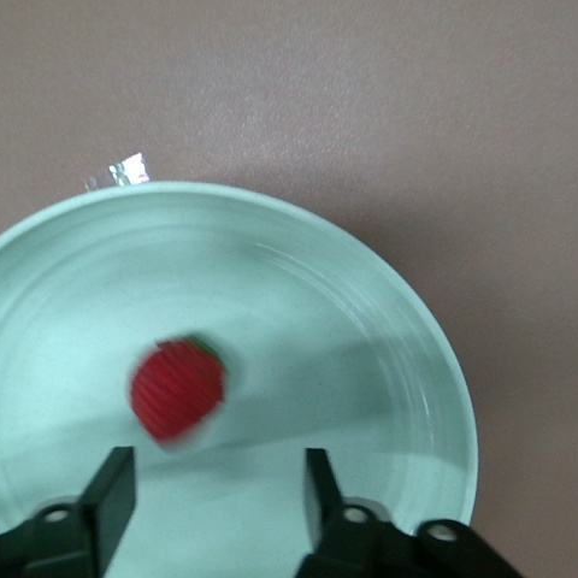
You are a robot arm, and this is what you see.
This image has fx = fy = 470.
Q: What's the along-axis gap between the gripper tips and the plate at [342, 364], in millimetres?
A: 9 millimetres
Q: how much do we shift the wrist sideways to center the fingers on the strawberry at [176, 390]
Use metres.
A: 0.014 metres to the left
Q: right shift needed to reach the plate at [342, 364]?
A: Yes
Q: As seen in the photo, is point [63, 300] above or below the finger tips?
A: Above
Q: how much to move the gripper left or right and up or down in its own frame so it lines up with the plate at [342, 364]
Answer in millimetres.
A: 45 millimetres to the right, 36 millimetres up
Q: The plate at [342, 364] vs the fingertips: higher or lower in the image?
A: Higher
